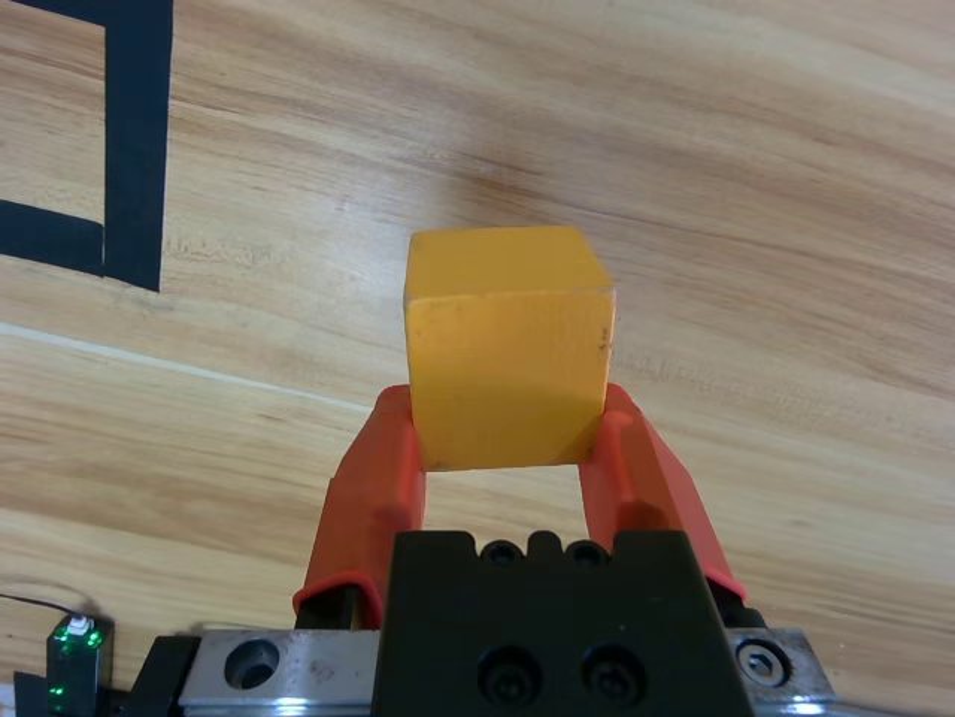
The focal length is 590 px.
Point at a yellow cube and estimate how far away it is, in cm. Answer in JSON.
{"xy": [509, 306], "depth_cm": 11.1}
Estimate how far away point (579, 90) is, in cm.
18.6
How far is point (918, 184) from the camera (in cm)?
19.9
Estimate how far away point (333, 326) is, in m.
0.221
